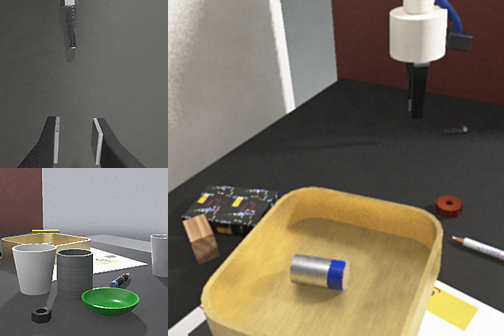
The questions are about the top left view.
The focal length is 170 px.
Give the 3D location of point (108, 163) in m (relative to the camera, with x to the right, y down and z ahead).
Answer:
(0.012, 0.039, 0.086)

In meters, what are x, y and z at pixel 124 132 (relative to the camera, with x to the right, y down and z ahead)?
(0.040, 0.048, 0.176)

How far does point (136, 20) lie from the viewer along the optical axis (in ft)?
0.494

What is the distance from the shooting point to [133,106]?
17.0cm

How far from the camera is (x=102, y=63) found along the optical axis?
0.513 feet

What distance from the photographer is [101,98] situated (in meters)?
0.164

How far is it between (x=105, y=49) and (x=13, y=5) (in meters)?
0.084

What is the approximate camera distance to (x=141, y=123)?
17.5 cm

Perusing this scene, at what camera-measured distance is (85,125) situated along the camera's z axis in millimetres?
169

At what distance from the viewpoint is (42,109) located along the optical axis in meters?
0.161

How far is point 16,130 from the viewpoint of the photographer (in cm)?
16.3

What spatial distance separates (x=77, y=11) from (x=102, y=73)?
0.057 m

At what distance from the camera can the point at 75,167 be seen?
0.591 ft

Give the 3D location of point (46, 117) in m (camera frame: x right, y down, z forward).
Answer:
(-0.036, 0.032, 0.163)
